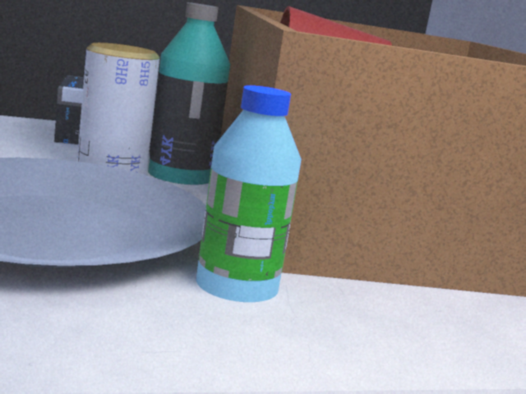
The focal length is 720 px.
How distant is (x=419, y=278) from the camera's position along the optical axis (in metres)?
0.537

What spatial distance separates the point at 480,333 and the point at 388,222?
100 millimetres

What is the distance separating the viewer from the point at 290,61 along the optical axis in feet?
1.573

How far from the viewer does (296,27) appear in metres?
0.701

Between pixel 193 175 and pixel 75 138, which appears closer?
pixel 193 175

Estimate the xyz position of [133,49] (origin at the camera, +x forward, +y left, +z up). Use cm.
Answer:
(66.6, 11.9, 13.6)

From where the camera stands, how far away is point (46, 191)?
0.601 m

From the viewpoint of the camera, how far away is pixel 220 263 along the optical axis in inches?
18.14

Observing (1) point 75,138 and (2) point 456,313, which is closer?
(2) point 456,313

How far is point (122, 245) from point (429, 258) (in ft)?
0.735

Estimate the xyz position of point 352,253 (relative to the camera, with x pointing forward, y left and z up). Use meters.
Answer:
(0.525, -0.065, -0.041)

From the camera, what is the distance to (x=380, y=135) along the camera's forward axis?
19.74 inches

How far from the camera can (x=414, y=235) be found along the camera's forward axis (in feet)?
1.728

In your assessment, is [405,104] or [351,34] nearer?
[405,104]

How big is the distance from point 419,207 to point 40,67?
764 millimetres

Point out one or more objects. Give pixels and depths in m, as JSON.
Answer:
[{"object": "bottle", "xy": [250, 201], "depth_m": 0.446}]

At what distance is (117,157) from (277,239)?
0.831 feet

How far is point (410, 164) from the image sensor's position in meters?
0.510
